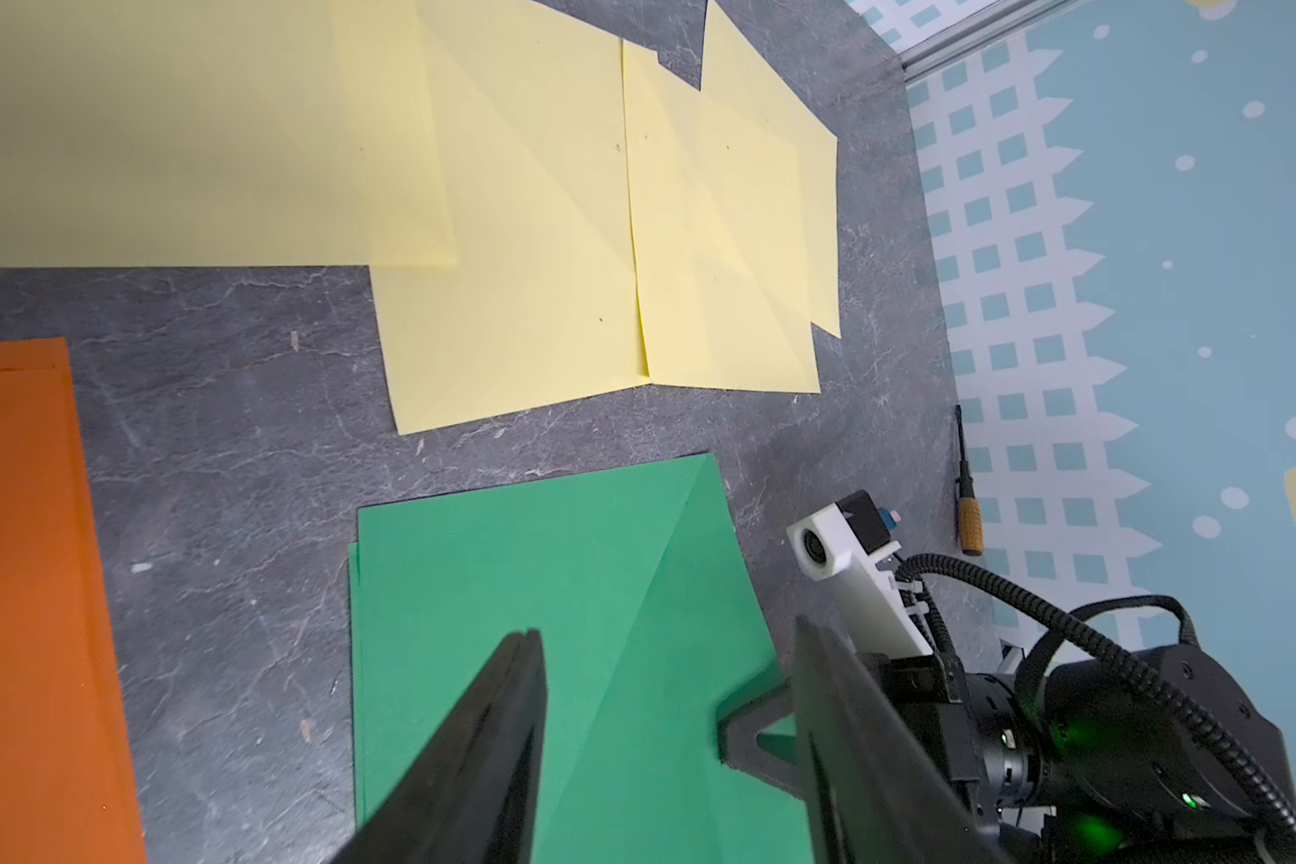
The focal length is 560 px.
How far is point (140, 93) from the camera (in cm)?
16.6
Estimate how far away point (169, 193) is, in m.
0.167
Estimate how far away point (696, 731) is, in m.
0.285
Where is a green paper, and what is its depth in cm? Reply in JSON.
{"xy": [605, 559], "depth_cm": 26.0}
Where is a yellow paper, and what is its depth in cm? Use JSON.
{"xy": [511, 332], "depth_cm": 24.4}
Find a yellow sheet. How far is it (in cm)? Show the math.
Position in the image: (728, 339)
Opposite edges: (704, 94), (733, 388)
Span in the image = √((733 - 704)² + (388 - 94)²) = 295 px
Physical span ≈ 18.8 cm
Distance = focal length · physical span / span in the image = 560 · 18.8 / 295 = 35.7 cm
